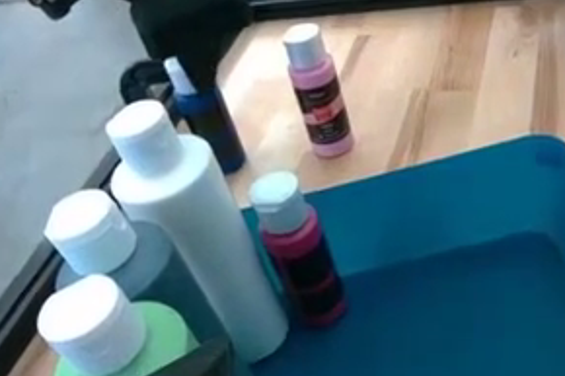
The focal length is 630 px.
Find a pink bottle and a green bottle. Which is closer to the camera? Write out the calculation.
Pink bottle: at (312, 67), depth ~ 44.7 cm
Green bottle: at (117, 339), depth ~ 20.2 cm
Depths: 20.2 < 44.7
Answer: green bottle
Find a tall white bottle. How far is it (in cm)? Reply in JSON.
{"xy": [168, 186], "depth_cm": 28.1}
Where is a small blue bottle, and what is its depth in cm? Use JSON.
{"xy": [203, 110], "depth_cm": 47.0}
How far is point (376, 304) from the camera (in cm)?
38.7
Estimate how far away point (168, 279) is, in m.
0.252
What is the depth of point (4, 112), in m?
2.650
